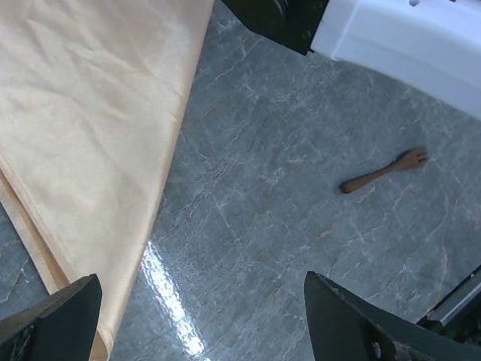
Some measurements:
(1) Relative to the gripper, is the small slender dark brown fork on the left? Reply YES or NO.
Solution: NO.
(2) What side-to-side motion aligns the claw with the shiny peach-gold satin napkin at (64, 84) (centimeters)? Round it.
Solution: 11cm left.
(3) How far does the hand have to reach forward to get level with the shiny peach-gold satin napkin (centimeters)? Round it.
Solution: 21cm.
